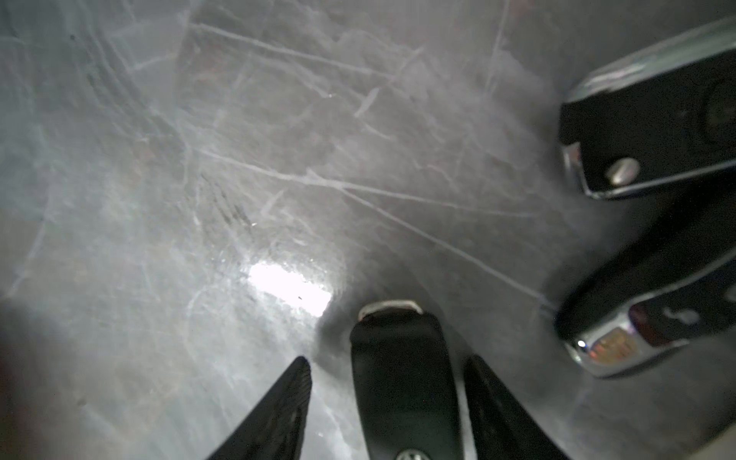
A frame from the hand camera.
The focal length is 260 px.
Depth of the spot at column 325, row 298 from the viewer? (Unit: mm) 97mm
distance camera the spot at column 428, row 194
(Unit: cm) 8.7cm
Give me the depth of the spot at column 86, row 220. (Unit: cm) 10.2cm
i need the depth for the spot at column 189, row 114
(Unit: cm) 9.1cm
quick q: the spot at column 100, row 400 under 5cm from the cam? no
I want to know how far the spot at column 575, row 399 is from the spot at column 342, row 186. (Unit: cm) 10.9cm
